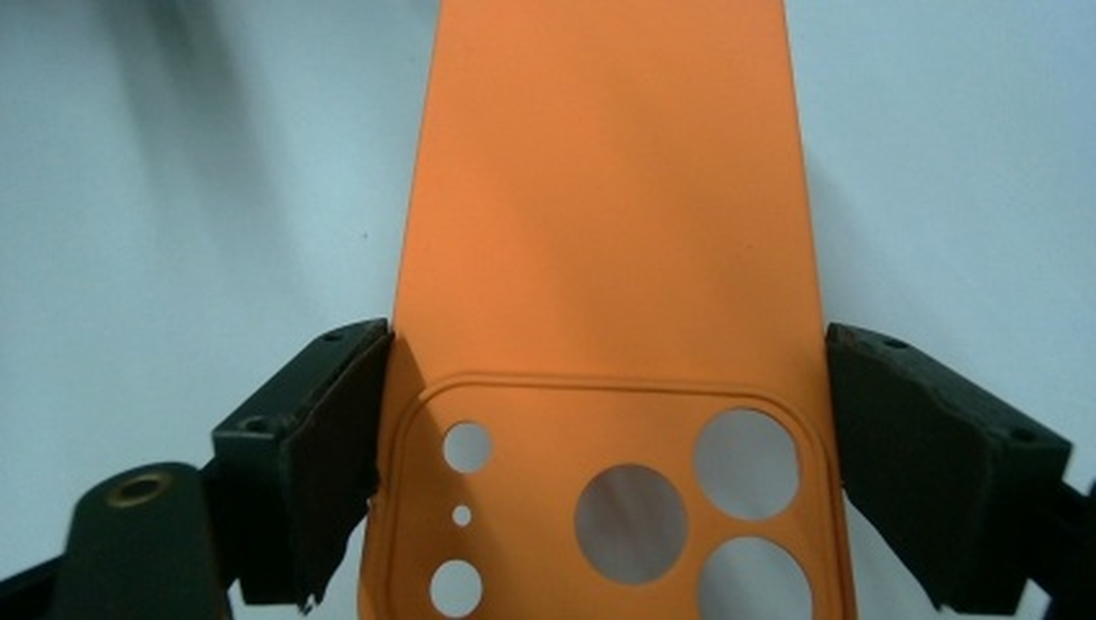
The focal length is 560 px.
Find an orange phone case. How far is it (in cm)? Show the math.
Pixel: (611, 308)
Edges: (396, 310), (820, 310)
Span in the image = 820 - 396 = 424 px
True span: about 6.5 cm
Distance = focal length * true span / span in the image = 560 * 6.5 / 424 = 8.6 cm
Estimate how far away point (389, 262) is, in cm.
17.3
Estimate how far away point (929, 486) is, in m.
0.07
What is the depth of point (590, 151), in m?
0.10
